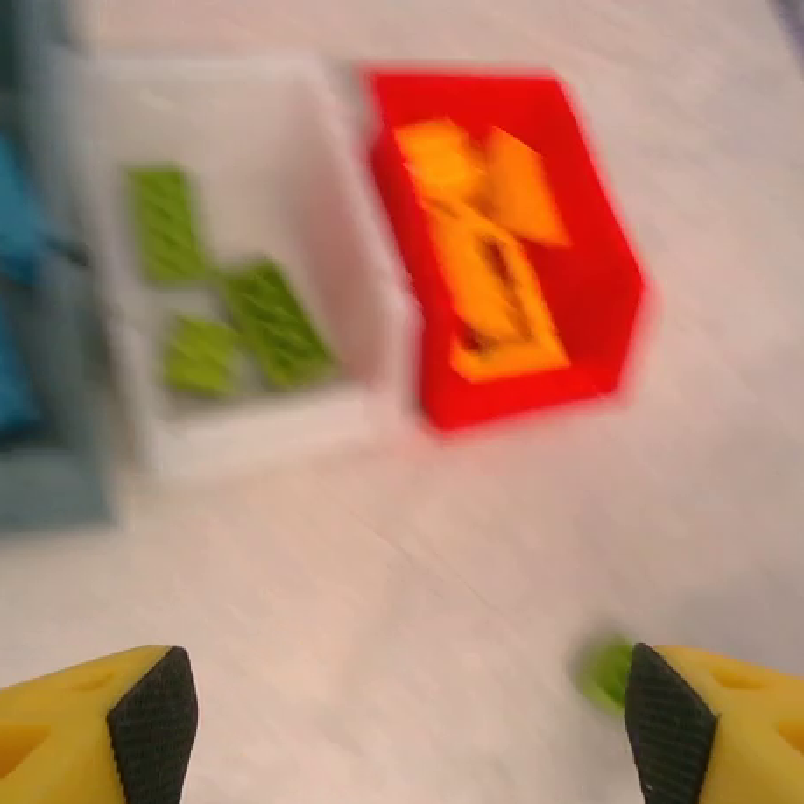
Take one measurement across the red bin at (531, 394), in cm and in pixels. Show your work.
Real size ≈ 17.9 cm
Opposite edges: (477, 73), (546, 409)
Size in the image = √((546 - 477)² + (409 - 73)²) = 343 px
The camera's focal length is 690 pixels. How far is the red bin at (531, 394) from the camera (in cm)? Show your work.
Depth = focal length · real size / size in the image = 690 · 17.9 / 343 = 36.0 cm
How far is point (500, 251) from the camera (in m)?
0.386
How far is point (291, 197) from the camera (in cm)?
37.9
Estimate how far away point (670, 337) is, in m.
0.450
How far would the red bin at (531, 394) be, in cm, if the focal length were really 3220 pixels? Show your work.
Depth = focal length · real size / size in the image = 3220 · 17.9 / 343 = 168.0 cm
